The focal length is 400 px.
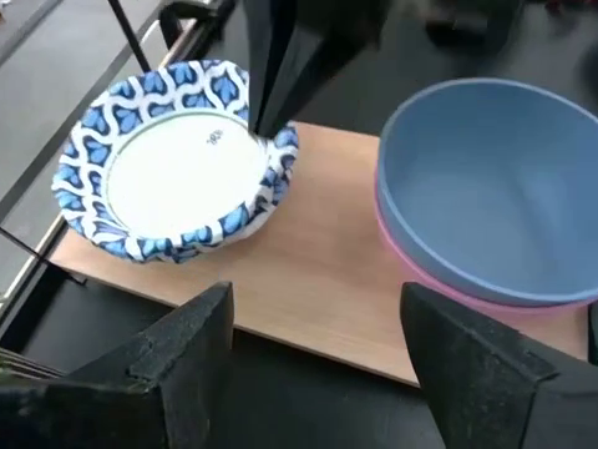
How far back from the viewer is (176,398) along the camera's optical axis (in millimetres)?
64

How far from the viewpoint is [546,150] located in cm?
27.1

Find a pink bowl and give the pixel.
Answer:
(441, 287)

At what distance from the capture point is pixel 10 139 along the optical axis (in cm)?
175.5

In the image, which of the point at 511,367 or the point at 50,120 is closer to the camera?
the point at 511,367

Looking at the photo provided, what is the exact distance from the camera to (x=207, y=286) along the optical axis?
0.309 meters

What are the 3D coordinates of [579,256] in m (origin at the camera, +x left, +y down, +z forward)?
(-0.166, 0.019, 0.244)

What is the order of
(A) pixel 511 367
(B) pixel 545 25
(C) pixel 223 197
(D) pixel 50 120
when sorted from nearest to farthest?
1. (A) pixel 511 367
2. (C) pixel 223 197
3. (B) pixel 545 25
4. (D) pixel 50 120

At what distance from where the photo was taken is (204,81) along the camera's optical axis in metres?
0.341

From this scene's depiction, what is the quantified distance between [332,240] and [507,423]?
25.7 cm

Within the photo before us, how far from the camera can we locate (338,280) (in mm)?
306

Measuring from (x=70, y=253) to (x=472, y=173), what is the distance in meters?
0.321

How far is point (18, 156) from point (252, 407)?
6.186 feet

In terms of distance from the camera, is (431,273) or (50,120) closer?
(431,273)

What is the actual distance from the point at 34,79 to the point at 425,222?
231.9 cm

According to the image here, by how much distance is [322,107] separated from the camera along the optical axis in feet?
1.457

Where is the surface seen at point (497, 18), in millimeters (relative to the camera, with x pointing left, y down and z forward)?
(-79, -82, 164)

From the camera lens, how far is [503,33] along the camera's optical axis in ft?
0.578
